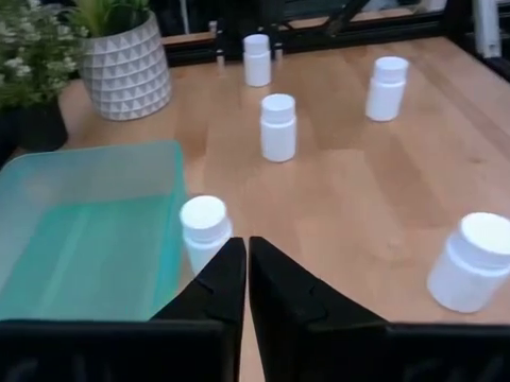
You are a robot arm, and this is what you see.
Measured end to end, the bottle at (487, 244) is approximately 76 millimetres.
